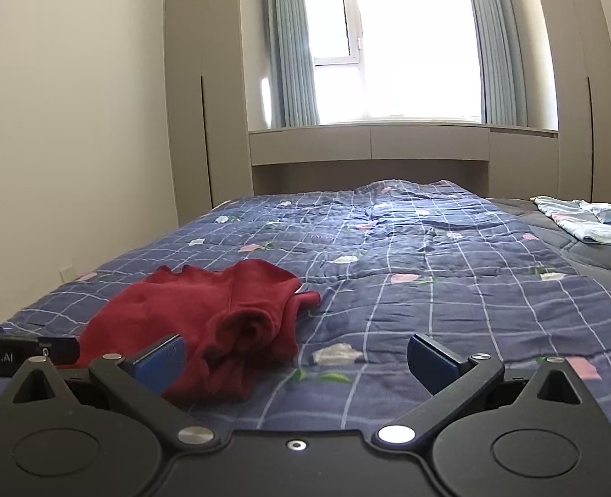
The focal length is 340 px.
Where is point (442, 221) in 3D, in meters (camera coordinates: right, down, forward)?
(0.326, -0.064, 0.772)

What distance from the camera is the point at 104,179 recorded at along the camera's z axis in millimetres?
1485

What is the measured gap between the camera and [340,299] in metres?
0.456

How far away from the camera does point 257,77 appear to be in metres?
2.006

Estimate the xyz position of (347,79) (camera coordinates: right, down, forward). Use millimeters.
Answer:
(294, -1181, 2180)

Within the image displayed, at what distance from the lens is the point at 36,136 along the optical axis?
1.039 meters

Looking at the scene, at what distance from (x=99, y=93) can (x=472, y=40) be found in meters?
2.378

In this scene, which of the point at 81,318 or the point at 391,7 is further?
the point at 391,7

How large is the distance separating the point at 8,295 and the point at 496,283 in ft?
4.915

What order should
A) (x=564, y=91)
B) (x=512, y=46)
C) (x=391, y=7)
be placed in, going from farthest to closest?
(x=391, y=7) → (x=512, y=46) → (x=564, y=91)

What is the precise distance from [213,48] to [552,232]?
198.8 centimetres

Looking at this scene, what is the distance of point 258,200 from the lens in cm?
137.5

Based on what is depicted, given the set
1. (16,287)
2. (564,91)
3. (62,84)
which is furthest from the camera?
(564,91)

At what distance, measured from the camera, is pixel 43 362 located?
0.070 metres

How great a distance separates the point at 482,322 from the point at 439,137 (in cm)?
161.4

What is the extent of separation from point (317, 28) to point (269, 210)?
1.856 metres

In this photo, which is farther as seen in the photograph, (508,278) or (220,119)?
(220,119)

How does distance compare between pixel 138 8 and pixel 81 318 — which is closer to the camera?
pixel 81 318

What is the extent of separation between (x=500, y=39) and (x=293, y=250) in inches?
89.90

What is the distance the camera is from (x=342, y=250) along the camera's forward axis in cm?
68.2

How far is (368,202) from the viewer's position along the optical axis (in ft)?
3.781

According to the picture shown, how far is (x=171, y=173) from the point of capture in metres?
2.059

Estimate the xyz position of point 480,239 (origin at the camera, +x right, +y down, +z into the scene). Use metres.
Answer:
(0.366, -0.019, 0.650)
